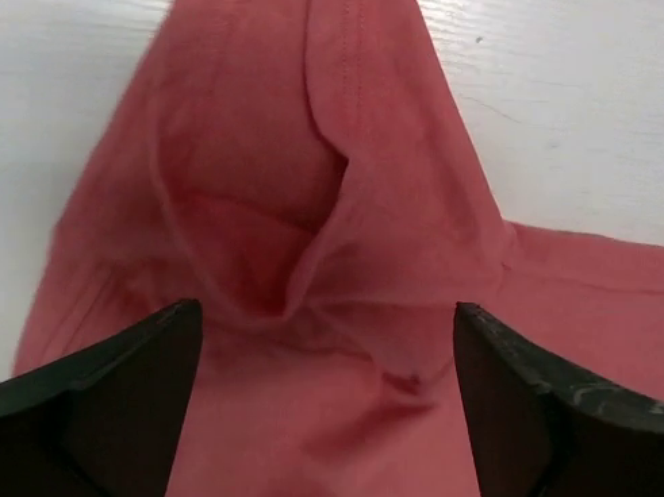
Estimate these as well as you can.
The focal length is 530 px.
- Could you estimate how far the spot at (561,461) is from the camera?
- Approximately 7.3 centimeters.
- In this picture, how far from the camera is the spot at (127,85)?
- Approximately 18.9 centimeters.
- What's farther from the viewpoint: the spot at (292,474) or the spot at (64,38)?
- The spot at (292,474).
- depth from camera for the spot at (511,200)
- Approximately 22.6 centimeters.
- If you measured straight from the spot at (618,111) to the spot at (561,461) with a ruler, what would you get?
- Approximately 19.1 centimeters.
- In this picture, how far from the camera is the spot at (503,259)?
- Approximately 23.2 centimeters.
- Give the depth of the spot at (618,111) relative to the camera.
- Approximately 21.8 centimeters.
